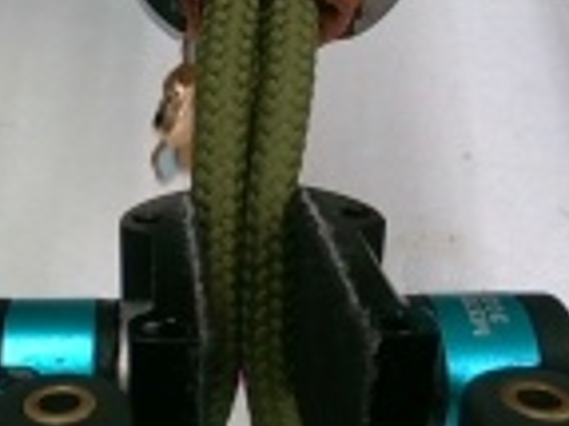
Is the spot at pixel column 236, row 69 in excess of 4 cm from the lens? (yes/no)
yes
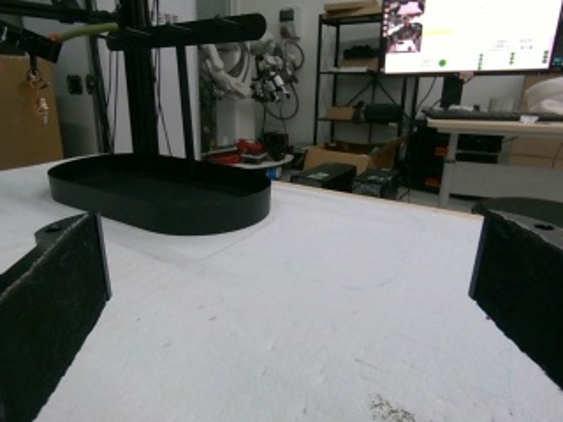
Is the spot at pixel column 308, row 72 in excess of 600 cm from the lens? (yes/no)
no
